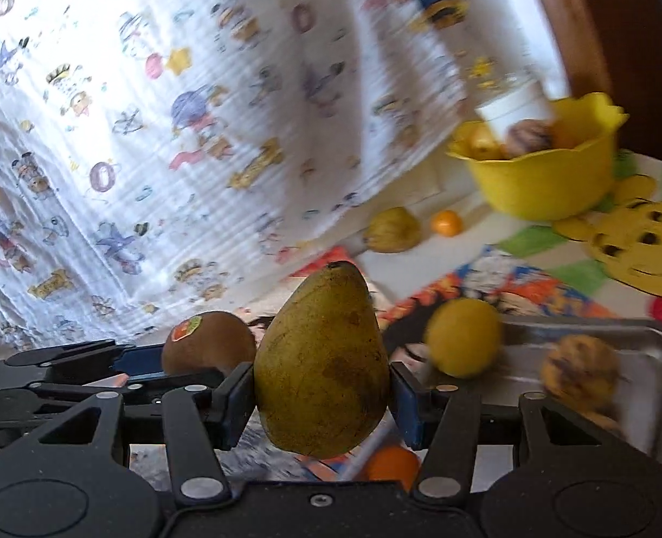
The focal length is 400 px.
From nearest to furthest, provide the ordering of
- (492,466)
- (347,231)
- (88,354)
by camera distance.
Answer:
(492,466), (88,354), (347,231)

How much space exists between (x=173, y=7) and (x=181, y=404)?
428 mm

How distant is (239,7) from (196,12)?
0.047 meters

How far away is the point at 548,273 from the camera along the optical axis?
33.2 cm

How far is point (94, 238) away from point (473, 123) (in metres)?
0.490

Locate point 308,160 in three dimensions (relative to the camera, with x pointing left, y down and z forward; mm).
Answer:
(26, -127, 464)

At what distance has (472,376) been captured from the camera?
0.938ft

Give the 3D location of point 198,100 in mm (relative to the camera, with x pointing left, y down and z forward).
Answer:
(139, -179, 387)

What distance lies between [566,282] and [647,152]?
1.127 ft

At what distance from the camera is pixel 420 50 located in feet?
1.440

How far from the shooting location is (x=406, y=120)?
0.465m

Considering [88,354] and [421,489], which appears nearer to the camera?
[421,489]

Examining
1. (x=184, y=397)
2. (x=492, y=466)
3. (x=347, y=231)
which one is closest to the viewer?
(x=184, y=397)

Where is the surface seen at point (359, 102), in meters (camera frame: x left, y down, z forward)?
(-0.035, -0.198, 0.456)

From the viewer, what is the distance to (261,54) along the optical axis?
1.262 ft

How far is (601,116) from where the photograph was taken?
1.239ft

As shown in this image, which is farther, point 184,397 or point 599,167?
point 599,167

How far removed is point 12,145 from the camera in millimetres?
365

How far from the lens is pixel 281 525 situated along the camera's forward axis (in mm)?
49

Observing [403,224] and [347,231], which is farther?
[347,231]

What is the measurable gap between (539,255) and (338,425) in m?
0.332

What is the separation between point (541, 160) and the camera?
1.091ft

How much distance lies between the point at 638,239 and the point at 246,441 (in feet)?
1.363
